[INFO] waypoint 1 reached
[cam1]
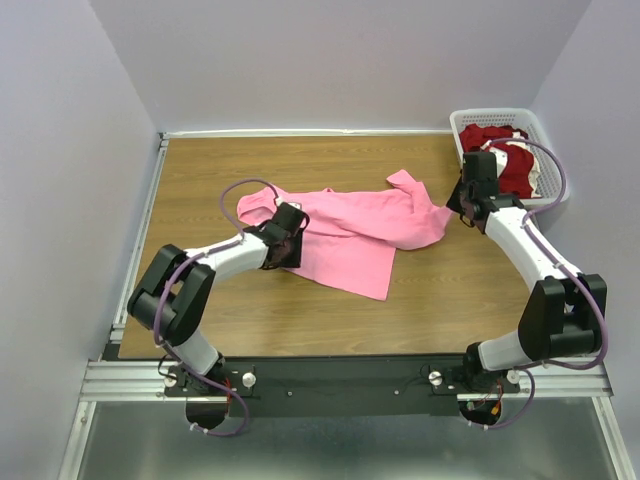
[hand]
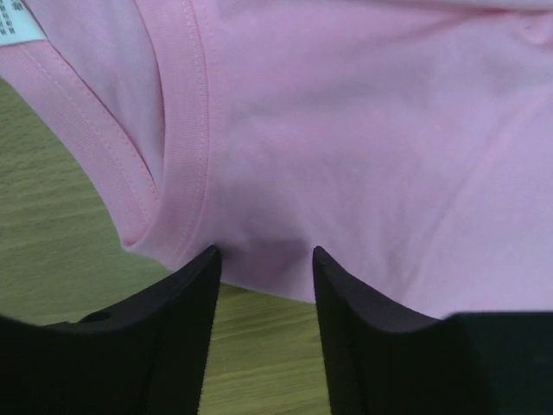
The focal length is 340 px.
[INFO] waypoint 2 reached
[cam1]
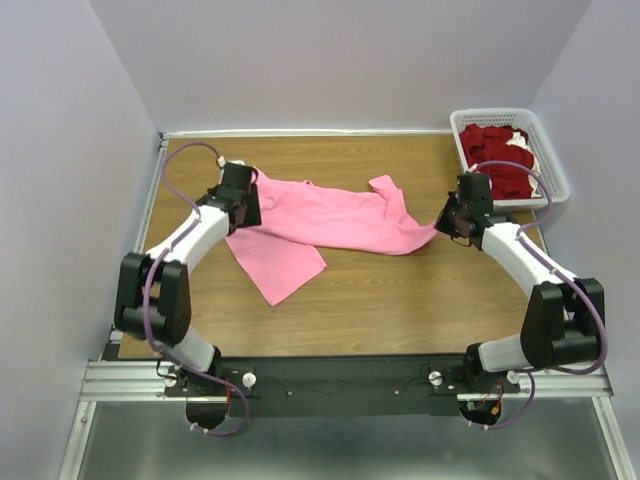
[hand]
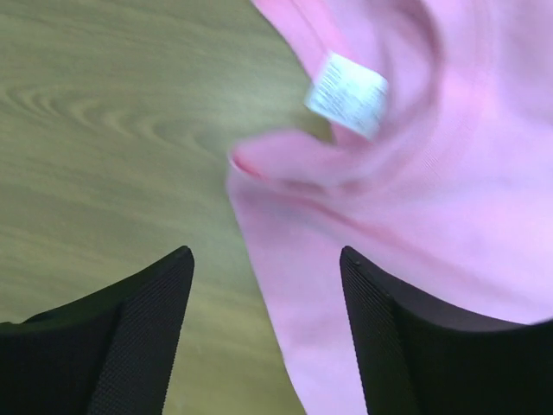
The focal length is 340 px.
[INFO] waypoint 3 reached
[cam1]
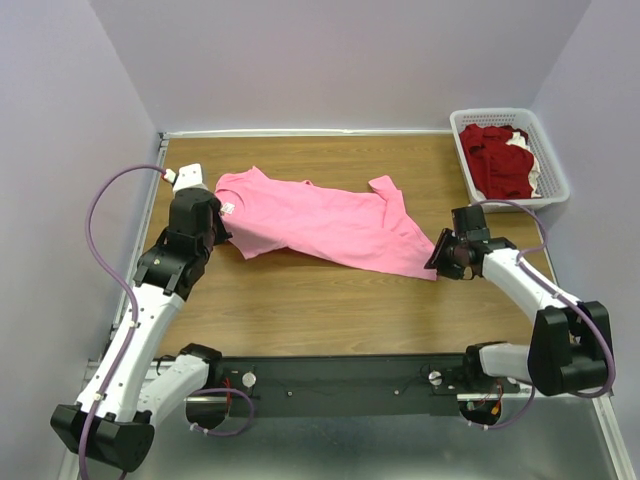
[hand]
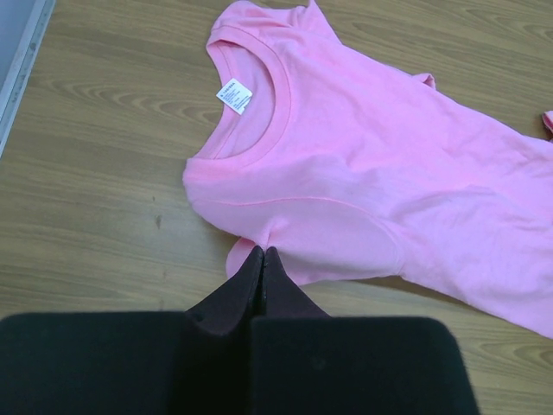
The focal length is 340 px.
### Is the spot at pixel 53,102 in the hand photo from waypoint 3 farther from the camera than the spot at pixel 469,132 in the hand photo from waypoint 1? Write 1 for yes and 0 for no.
1

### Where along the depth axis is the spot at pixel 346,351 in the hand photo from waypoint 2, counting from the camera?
approximately 8.6 inches

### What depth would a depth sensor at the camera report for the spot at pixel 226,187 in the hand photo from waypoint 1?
approximately 5.7 inches

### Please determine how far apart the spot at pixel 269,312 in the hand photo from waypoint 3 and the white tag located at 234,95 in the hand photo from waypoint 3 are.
approximately 14.2 inches

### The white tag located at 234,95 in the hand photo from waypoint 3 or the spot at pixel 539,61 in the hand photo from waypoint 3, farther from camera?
the spot at pixel 539,61 in the hand photo from waypoint 3

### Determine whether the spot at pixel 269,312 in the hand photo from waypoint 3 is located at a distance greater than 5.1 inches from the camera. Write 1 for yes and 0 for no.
0

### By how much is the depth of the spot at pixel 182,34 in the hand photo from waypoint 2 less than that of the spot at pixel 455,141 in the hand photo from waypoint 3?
9.4 inches

